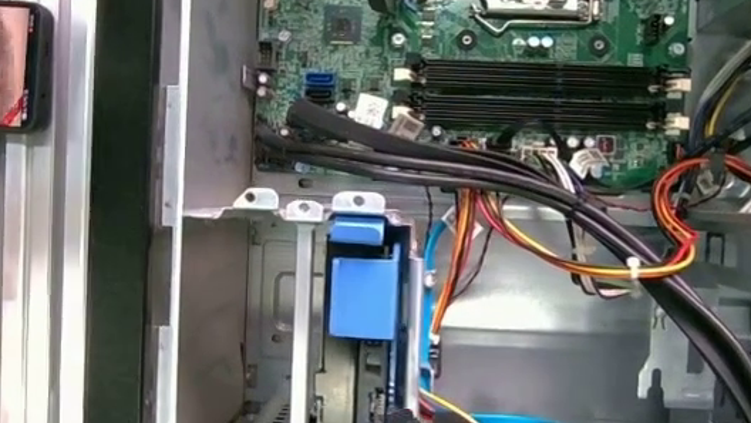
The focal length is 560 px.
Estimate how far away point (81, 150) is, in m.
0.351
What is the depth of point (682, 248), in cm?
24.3
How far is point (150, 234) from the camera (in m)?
0.173
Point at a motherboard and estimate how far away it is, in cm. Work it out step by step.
Location: (492, 3)
Edge pixels: (260, 11), (688, 25)
Apparent span = √((688 − 260)² + (25 − 11)²) = 428 px
Physical span ≈ 24.4 cm
Depth = focal length × physical span / apparent span = 560 × 24.4 / 428 = 31.9 cm
